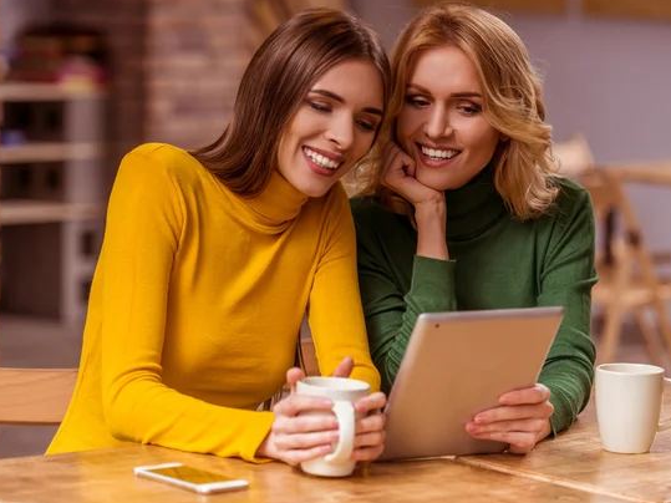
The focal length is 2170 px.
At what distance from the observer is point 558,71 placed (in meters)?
10.5

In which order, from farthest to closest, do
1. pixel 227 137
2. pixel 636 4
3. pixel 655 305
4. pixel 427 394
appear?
1. pixel 636 4
2. pixel 655 305
3. pixel 227 137
4. pixel 427 394

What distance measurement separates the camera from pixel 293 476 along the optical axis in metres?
2.53

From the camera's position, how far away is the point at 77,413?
10.1 feet

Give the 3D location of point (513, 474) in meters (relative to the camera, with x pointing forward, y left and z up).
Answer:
(2.61, -0.21, -0.27)

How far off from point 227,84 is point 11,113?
1.59 m

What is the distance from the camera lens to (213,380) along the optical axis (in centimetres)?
309

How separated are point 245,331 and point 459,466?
517mm

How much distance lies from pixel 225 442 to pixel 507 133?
868 mm

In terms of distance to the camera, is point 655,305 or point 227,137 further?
point 655,305

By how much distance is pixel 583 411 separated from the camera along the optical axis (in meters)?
3.23

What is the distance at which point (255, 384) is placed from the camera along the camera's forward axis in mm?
3140

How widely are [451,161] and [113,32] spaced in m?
6.79

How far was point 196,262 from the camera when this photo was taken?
299 centimetres

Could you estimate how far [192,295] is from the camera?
2996 millimetres

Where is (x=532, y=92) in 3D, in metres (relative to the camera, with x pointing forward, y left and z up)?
(3.37, -0.30, 0.25)

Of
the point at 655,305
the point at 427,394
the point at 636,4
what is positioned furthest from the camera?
the point at 636,4

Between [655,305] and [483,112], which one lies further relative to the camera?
[655,305]

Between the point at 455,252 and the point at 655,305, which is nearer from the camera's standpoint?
the point at 455,252

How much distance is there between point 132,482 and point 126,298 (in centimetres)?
45

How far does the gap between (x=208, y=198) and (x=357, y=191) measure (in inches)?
23.6

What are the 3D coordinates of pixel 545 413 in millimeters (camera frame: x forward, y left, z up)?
(2770, -268, -207)

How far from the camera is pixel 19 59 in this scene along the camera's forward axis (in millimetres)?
10099
